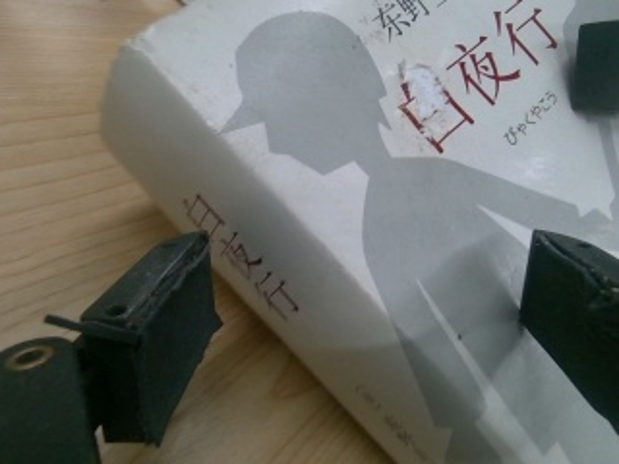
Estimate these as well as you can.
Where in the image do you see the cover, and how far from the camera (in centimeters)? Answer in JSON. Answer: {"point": [329, 145], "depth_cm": 10}
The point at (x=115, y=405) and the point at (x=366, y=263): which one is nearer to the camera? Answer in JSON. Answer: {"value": "point at (x=115, y=405)"}
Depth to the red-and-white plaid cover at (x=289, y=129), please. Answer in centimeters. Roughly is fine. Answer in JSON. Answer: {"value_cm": null}
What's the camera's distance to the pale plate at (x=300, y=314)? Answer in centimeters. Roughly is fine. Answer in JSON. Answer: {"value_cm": null}
